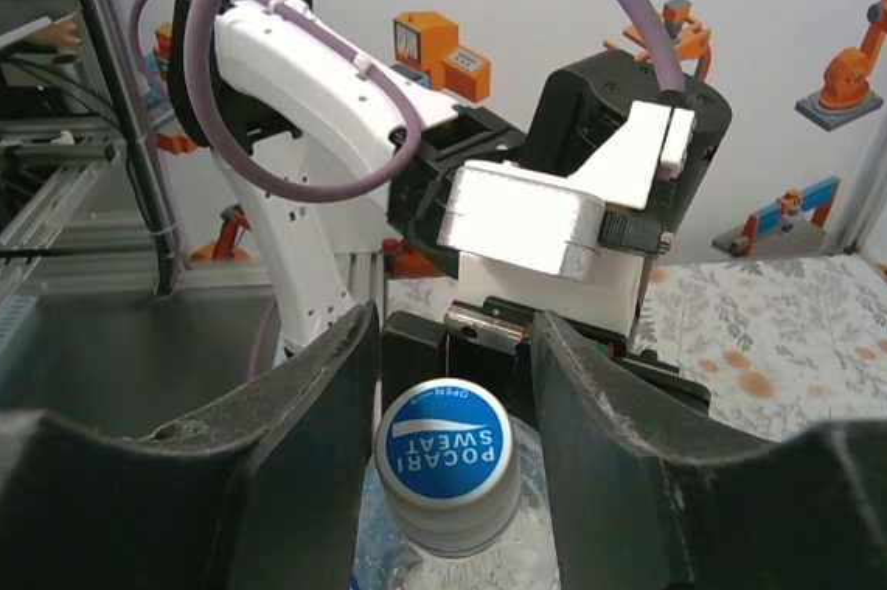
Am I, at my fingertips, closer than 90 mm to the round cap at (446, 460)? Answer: Yep.
